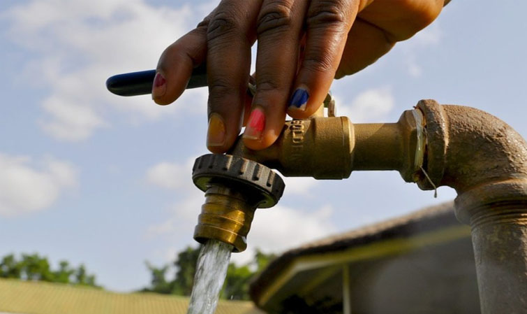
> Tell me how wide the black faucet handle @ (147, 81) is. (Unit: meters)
0.012 meters
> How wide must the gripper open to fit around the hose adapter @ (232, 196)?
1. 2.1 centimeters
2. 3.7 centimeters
2
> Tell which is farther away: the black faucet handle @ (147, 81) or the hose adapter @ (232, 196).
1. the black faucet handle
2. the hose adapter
1
